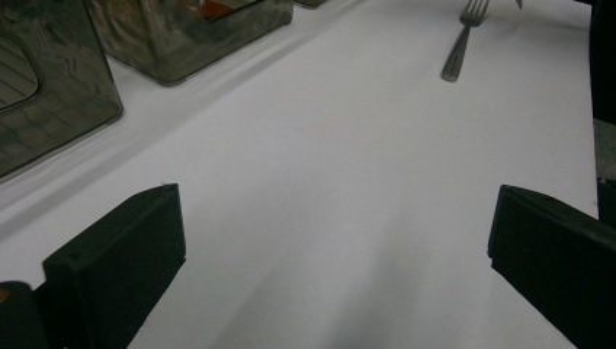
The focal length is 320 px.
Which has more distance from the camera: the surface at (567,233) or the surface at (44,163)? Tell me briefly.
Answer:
The surface at (44,163), I'd say.
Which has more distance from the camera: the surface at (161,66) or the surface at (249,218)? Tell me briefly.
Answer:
The surface at (161,66), I'd say.
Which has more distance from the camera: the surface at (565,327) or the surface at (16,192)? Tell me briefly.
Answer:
The surface at (16,192), I'd say.
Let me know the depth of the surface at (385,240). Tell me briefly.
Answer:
Somewhere near 15.4 centimeters.
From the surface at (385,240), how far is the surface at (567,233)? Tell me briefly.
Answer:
Estimated: 9.2 centimeters.
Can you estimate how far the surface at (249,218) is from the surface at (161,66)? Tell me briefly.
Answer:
I'd say 12.1 centimeters.
